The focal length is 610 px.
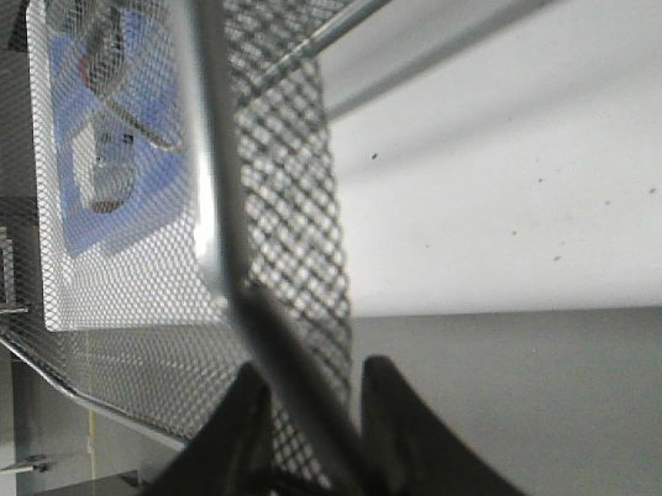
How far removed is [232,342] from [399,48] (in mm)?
118

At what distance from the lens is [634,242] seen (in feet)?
0.51

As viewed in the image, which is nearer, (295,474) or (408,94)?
(295,474)

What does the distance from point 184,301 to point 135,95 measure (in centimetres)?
9.5

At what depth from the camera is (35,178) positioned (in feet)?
1.03

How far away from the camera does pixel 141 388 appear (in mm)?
218

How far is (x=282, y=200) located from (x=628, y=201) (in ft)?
0.29

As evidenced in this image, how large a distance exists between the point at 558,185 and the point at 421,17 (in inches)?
3.04

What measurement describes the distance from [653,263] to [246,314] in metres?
0.12

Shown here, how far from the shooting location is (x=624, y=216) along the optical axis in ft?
0.51

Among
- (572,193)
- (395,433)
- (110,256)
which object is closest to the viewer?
(395,433)

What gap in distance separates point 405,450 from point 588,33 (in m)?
0.13

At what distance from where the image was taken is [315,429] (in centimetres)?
7.9

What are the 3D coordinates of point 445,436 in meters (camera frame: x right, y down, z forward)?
(0.016, 0.026, 0.086)

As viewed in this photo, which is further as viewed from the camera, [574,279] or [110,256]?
[110,256]

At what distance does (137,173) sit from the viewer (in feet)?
0.82

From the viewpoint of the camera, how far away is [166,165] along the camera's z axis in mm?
234

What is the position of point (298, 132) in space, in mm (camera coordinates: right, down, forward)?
(-7, -26, 138)

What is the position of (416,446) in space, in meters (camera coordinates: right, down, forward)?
(0.011, 0.027, 0.083)

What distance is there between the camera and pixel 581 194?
0.17m

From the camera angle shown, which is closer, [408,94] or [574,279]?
[574,279]

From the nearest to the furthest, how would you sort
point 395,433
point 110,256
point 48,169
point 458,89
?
point 395,433
point 458,89
point 110,256
point 48,169

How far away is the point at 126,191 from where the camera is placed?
10.16 inches
